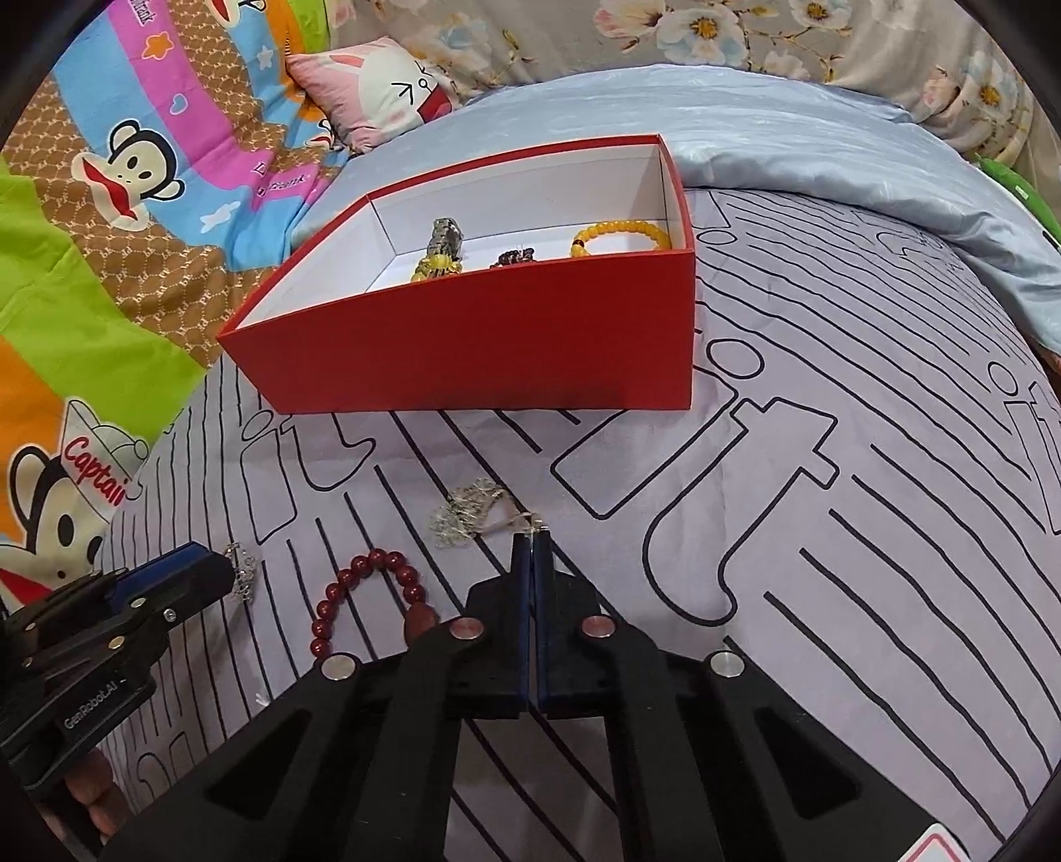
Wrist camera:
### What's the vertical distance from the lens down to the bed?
approximately 4.8 in

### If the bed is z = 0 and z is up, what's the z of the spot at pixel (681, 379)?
approximately 0.7 in

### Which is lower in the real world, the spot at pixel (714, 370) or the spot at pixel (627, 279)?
the spot at pixel (714, 370)

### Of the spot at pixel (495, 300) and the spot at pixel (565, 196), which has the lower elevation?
the spot at pixel (565, 196)

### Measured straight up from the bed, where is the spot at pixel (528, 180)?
approximately 1.5 in

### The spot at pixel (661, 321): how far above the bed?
approximately 1.7 in

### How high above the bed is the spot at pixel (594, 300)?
approximately 2.0 in

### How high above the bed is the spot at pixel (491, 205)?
approximately 0.9 in

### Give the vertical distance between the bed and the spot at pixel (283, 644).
approximately 0.0 in

